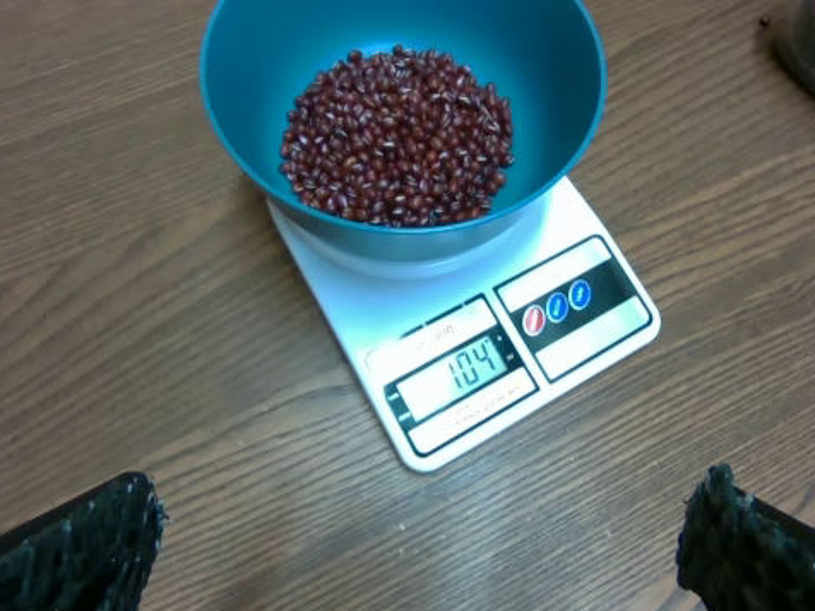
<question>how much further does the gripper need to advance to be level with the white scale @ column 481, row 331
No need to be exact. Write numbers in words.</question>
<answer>seventeen centimetres</answer>
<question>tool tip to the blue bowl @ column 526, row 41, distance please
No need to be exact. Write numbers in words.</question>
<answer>twenty-five centimetres</answer>
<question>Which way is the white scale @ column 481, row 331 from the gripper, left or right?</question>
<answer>right</answer>
